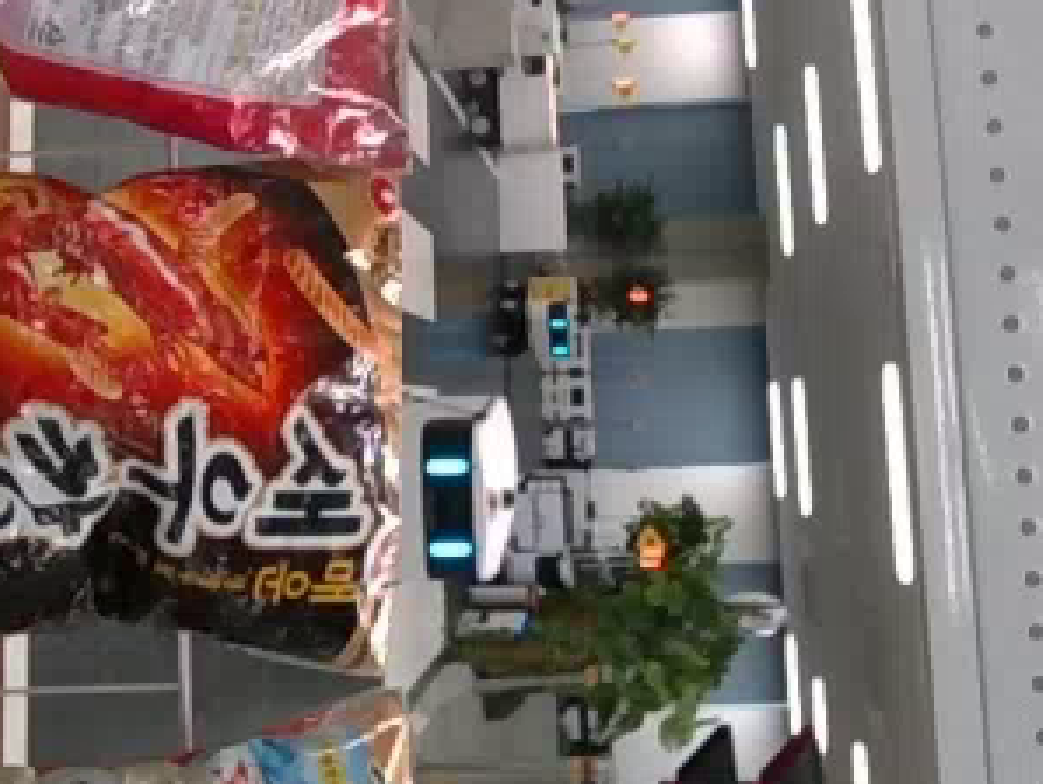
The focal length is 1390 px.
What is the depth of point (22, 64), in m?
0.41
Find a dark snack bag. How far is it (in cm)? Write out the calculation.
Location: (124, 397)
Endpoints: (49, 622), (75, 185)
Size in the image = sqrt((75 - 49)^2 + (622 - 185)^2) = 438 px
True size ≈ 12.8 cm
Depth = focal length * true size / size in the image = 1390 * 12.8 / 438 = 40.6 cm
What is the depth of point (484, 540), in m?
4.29
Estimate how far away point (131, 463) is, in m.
0.39
